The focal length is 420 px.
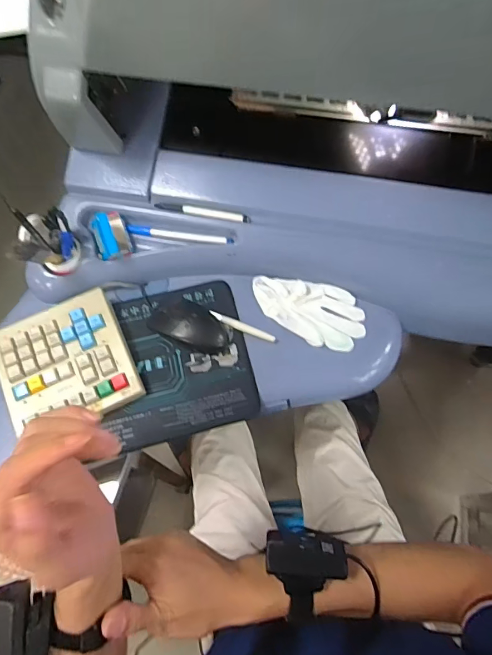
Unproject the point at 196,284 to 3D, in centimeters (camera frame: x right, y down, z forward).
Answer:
(-7.1, -6.1, 60.6)

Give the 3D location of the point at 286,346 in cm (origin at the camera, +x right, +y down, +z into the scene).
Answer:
(5.4, 2.5, 56.0)

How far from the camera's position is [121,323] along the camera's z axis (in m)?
0.580

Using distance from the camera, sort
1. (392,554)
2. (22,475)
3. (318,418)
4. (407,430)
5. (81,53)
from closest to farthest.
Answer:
1. (22,475)
2. (392,554)
3. (81,53)
4. (318,418)
5. (407,430)

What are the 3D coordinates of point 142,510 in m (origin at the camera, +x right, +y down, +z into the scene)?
(-0.192, 0.338, 0.778)

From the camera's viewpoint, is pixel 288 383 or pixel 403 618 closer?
pixel 403 618

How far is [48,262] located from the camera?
22.43 inches

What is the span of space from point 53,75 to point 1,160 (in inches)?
25.62

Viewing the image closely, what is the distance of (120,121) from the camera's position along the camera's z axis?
0.571 m

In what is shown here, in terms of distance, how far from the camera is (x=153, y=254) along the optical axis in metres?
0.580

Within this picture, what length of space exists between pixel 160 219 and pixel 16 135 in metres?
0.686

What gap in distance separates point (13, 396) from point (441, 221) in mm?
653

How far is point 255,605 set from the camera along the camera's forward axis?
0.363 meters

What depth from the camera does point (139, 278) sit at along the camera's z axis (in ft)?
1.967

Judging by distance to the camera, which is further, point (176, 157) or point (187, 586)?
point (176, 157)

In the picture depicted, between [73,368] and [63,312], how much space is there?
80 millimetres

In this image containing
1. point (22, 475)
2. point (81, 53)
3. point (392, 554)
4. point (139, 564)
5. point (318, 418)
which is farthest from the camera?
point (318, 418)

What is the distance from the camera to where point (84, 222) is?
22.84 inches

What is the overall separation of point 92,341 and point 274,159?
0.356m

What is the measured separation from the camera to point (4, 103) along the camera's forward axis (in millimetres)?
956

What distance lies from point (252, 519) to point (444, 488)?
82.1 centimetres

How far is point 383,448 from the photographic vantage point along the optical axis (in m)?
1.345

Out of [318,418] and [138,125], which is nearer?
[138,125]
